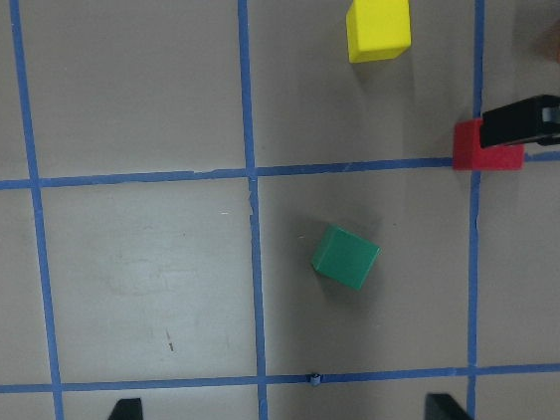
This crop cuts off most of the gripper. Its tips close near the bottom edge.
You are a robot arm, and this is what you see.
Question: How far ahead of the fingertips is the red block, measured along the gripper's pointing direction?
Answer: 12 inches

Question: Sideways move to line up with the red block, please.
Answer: Right: 8 inches

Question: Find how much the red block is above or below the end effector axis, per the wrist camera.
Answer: Up: 4 inches

